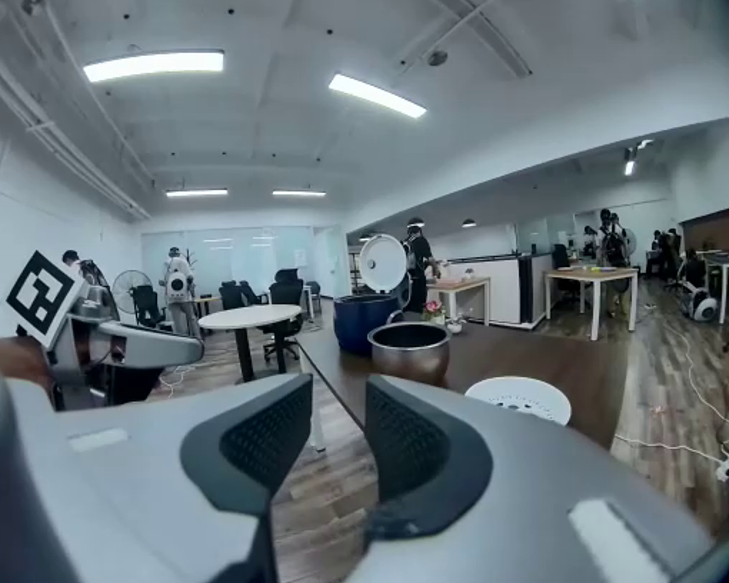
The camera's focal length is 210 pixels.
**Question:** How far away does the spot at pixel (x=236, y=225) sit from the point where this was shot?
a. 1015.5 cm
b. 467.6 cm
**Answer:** b

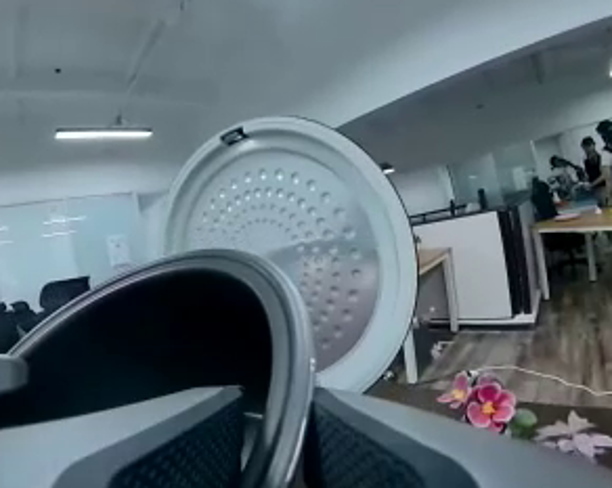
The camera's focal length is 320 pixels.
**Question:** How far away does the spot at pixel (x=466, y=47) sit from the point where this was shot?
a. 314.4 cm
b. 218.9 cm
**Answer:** b

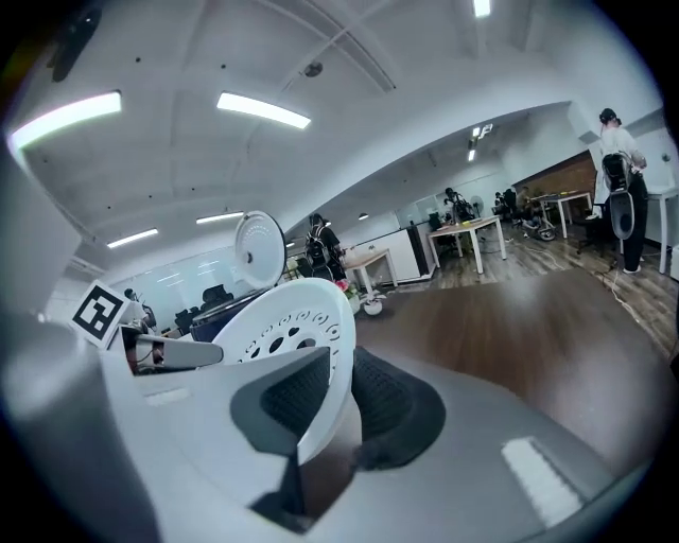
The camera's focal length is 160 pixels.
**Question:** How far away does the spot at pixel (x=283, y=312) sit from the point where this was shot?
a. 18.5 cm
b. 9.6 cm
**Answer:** a

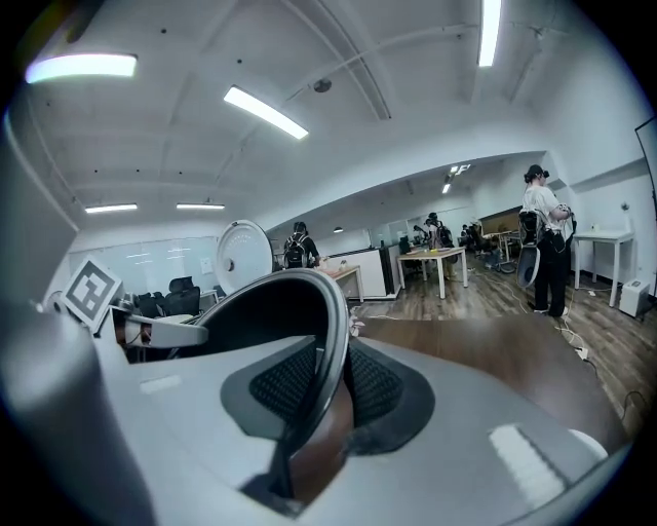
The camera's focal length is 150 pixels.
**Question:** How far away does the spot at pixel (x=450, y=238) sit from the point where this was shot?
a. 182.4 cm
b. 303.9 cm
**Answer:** b

